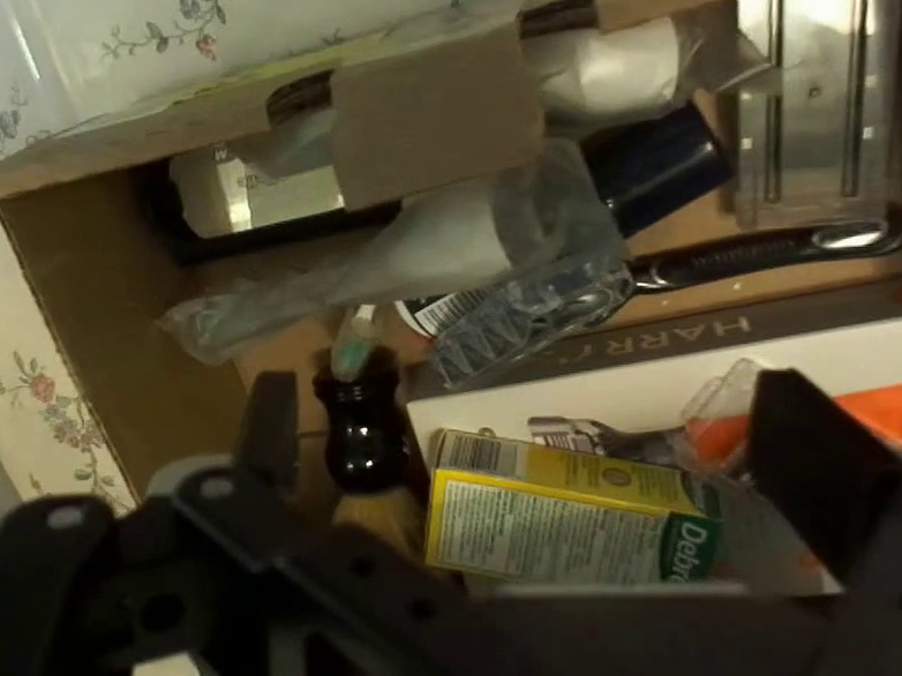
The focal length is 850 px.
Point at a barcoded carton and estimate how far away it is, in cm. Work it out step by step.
Position in the image: (548, 513)
Edges: (430, 496), (718, 545)
Span in pixels = √((718 - 430)² + (545 - 496)²) = 292 px
True span ≈ 10.6 cm
Depth = focal length × true span / span in pixels = 850 × 10.6 / 292 = 30.9 cm
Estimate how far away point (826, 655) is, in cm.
7.6
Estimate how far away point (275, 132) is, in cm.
24.2
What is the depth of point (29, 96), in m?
0.34
